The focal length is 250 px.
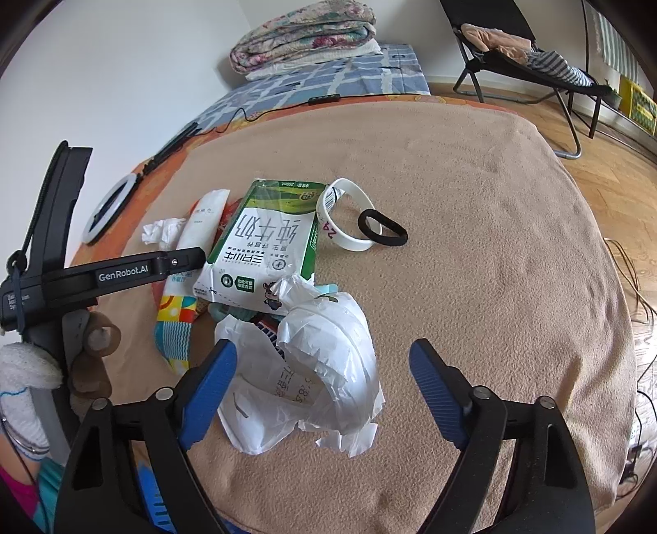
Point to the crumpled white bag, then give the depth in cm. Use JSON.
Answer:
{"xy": [312, 370], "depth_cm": 9.3}

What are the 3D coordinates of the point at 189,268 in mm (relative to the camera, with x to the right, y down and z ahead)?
(-105, -4, 178)

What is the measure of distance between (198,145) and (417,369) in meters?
0.629

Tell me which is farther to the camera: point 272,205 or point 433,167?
point 433,167

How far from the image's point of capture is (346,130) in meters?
0.307

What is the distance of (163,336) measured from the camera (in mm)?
167

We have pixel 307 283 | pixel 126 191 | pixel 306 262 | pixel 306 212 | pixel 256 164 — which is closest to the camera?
pixel 307 283

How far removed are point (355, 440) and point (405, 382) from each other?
49mm

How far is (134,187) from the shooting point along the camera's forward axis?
489 mm

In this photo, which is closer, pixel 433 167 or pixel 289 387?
pixel 289 387

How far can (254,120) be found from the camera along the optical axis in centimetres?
46.4

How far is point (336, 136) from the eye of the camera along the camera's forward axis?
304 mm

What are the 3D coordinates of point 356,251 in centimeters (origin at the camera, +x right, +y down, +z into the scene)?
(2.6, -1.7, 19.8)

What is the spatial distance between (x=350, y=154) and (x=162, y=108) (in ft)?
3.250

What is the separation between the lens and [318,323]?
0.316 ft

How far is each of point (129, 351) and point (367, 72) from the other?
0.850 m

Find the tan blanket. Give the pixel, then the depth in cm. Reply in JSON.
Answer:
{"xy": [493, 247], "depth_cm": 16.9}

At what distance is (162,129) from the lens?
752 millimetres

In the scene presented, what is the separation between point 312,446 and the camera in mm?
130
